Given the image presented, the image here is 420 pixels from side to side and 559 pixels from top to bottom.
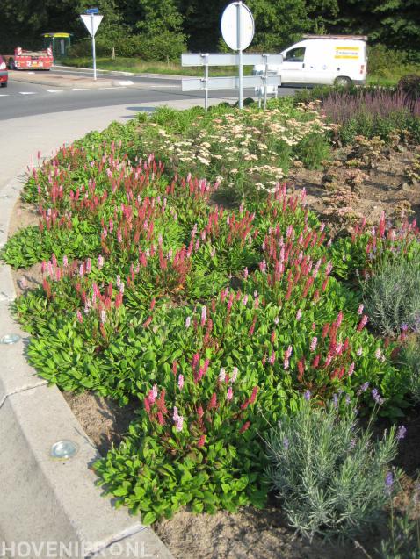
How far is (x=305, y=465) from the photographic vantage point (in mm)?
2543

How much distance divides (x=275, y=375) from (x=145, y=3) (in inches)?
1987

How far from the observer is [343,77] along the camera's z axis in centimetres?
2662

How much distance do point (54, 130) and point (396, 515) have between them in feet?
36.4

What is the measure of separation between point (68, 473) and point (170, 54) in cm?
4572

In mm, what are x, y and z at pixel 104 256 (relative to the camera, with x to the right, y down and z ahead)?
(-925, -200, 5035)

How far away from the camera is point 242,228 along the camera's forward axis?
5082 mm

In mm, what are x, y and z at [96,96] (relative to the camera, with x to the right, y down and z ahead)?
(-3985, -6400, 20188)

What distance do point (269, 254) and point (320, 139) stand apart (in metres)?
4.68

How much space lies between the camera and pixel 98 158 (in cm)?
795

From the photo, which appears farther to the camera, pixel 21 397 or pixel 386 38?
pixel 386 38

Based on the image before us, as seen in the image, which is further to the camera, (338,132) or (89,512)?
(338,132)

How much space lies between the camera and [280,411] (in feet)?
9.94

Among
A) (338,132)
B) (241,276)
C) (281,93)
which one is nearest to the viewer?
(241,276)

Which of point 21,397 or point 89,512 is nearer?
point 89,512

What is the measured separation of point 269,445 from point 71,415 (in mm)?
1152

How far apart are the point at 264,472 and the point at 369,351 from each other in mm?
1115

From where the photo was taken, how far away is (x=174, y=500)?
2598mm

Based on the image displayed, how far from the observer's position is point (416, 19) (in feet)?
133

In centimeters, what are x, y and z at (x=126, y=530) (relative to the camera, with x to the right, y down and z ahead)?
(-36, 108, 247)

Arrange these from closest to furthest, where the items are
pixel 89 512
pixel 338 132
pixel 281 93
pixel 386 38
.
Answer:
1. pixel 89 512
2. pixel 338 132
3. pixel 281 93
4. pixel 386 38

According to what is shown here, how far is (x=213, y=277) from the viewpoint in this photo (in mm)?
4641

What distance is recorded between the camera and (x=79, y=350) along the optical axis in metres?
3.63
